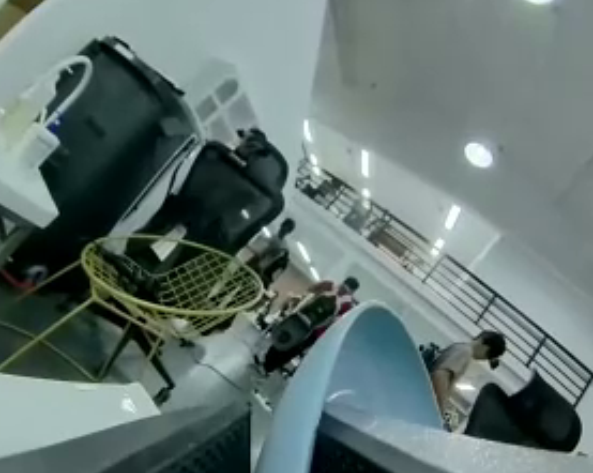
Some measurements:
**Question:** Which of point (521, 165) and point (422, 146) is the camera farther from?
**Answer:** Probably point (422, 146).

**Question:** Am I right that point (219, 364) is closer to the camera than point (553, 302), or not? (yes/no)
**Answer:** Yes.

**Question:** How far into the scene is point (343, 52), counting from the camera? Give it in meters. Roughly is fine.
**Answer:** It's about 5.9 m away.

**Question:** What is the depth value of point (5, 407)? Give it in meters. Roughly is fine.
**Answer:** That's 0.2 m.

